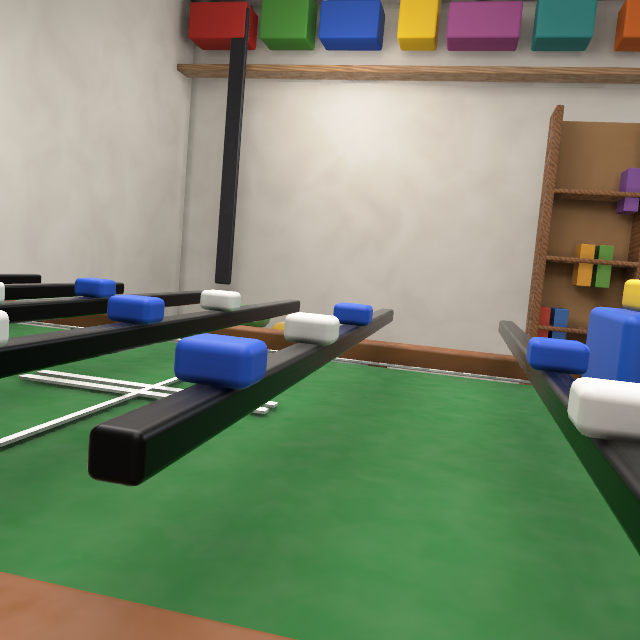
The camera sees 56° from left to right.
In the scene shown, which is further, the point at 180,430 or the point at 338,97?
the point at 338,97

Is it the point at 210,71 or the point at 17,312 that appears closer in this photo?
the point at 17,312

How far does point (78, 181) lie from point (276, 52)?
1.660 meters

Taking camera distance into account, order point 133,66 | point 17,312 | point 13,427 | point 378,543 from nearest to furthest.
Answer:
point 378,543
point 13,427
point 17,312
point 133,66

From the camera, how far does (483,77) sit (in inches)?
137.33

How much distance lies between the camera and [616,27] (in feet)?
11.110

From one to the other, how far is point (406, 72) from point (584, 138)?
1066mm

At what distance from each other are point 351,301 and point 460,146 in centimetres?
116.7

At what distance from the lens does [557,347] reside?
1.882ft

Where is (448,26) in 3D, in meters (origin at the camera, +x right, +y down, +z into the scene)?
(0.726, -1.658, 3.405)

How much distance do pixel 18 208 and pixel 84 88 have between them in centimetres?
75.9

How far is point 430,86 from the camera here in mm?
3699

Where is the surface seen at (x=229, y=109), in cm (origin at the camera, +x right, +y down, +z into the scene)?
(-56.1, -130.6, 373.9)

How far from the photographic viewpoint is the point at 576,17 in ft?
10.659

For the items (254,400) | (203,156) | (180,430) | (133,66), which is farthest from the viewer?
(203,156)

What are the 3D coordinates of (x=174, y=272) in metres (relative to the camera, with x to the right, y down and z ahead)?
(-0.988, -0.323, 4.094)

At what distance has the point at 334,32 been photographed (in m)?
3.552

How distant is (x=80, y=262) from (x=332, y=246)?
1.558 m

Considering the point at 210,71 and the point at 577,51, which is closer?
the point at 577,51

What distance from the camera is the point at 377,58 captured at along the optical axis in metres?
3.760

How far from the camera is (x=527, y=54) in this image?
3559 millimetres

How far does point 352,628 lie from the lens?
1.174 ft

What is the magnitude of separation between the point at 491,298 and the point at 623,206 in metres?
0.910
